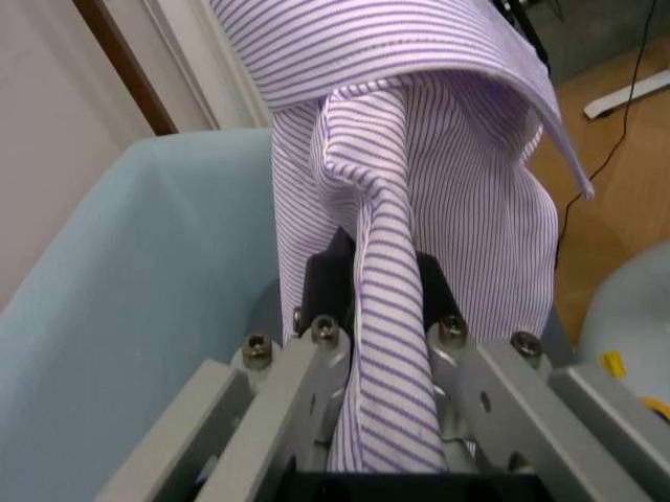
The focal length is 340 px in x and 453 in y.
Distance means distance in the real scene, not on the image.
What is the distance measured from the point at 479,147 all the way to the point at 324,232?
7.6 cm

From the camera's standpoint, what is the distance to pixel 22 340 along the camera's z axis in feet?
1.452

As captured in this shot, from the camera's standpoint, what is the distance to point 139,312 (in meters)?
0.574

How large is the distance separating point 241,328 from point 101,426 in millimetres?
359

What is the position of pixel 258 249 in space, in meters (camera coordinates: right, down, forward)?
(-0.166, -0.007, 0.769)

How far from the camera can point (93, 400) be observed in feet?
1.552

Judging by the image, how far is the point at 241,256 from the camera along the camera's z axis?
78.2 cm

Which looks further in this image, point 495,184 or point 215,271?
point 215,271

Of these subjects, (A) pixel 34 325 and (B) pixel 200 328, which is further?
(B) pixel 200 328

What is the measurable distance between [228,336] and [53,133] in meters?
0.440

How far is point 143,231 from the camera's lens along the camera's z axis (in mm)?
623

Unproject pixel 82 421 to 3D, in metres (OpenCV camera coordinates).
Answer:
(-0.336, 0.170, 0.454)

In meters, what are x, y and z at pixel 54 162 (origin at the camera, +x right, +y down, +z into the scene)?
(-0.497, -0.123, 0.606)

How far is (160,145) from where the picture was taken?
0.709 meters

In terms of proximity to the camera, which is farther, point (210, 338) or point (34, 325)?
point (210, 338)

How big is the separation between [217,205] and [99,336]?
295 mm

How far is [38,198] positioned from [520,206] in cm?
71.3

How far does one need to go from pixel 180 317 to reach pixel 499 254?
0.620 m

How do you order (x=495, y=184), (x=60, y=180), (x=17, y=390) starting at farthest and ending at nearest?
1. (x=60, y=180)
2. (x=17, y=390)
3. (x=495, y=184)

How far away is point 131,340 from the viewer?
0.548m

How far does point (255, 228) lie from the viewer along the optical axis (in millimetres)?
740

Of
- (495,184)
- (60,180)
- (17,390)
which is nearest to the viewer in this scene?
(495,184)

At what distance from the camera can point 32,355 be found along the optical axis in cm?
43.9
